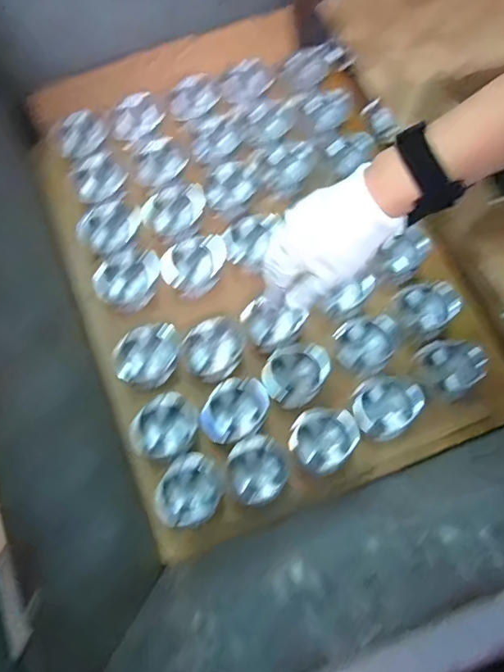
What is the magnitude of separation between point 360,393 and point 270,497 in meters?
0.169

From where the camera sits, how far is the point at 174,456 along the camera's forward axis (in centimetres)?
59.1

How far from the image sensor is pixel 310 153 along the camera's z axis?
2.280ft

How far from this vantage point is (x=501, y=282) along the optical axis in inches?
26.94

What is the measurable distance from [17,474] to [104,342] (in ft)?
1.024

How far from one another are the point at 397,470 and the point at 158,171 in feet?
1.708

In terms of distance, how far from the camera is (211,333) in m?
0.627

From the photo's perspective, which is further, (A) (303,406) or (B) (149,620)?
(A) (303,406)

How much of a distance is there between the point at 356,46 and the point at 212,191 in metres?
0.329

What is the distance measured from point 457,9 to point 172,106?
459 millimetres

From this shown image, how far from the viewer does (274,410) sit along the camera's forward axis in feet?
2.089

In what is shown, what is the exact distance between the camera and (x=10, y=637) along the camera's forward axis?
233 mm

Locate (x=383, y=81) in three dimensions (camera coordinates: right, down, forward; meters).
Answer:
(0.194, -0.377, 0.714)

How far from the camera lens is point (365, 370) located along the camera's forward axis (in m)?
0.629

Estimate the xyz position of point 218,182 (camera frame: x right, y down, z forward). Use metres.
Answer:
(-0.049, -0.221, 0.682)

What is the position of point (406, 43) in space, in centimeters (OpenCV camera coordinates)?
(23.1, -43.9, 72.5)

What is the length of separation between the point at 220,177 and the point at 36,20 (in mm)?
308

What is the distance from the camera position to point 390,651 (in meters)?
0.219

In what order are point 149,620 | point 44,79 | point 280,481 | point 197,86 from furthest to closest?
point 197,86
point 44,79
point 280,481
point 149,620

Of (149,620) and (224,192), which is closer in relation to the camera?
(149,620)

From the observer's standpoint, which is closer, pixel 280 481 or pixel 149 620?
pixel 149 620

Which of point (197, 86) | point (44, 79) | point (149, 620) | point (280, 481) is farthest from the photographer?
point (197, 86)

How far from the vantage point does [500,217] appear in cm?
63.5
